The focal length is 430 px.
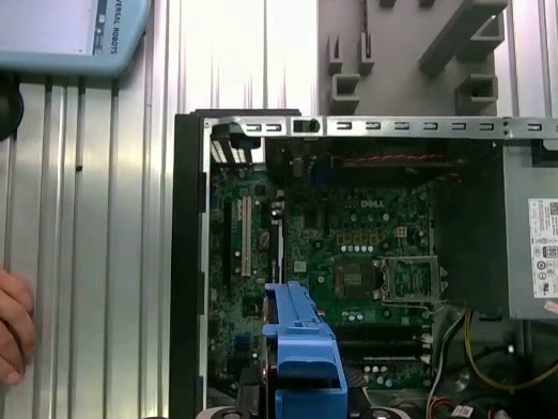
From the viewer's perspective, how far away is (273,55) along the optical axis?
1.687ft

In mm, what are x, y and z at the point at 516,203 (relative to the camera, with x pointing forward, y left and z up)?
(338, -189, 5)

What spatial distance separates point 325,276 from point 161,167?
0.228 metres

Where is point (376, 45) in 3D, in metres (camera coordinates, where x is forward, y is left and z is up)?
(0.509, -0.116, 0.194)

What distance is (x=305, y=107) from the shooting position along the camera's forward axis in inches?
19.85

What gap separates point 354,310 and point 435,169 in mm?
183

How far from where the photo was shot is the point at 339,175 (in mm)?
376

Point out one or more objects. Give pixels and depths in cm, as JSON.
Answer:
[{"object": "motherboard", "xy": [347, 252], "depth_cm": 47.1}, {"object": "pendant", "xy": [40, 17], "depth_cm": 48.6}]

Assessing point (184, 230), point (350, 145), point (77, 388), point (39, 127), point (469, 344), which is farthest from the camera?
point (39, 127)

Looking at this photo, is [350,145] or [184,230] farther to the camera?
[350,145]

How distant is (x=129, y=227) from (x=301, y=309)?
1.168 ft

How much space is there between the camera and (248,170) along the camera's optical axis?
48.1cm

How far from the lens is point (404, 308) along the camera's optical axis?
46.5 cm

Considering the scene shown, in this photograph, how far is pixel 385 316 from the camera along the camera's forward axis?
0.463 meters

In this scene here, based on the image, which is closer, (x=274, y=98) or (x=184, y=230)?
(x=184, y=230)

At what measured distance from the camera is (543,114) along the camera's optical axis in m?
0.509

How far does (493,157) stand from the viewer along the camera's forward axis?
0.358 m

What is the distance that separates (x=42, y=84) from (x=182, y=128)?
29.6 cm
